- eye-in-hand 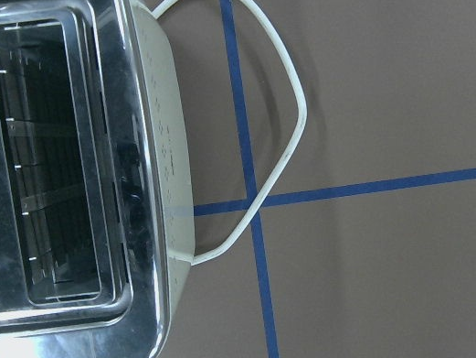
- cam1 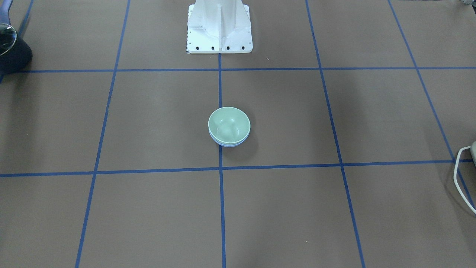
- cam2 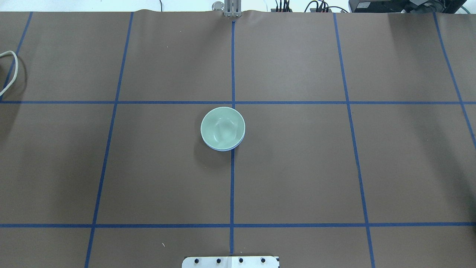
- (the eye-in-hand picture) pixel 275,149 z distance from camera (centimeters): 39.4
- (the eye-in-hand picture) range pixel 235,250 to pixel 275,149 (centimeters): 10.3
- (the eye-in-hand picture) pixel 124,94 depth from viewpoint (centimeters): 19.4
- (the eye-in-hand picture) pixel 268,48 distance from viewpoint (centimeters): 38.6
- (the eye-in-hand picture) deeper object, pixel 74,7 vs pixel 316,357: pixel 316,357
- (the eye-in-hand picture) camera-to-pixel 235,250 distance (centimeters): 40.3
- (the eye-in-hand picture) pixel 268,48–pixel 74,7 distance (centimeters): 22.4
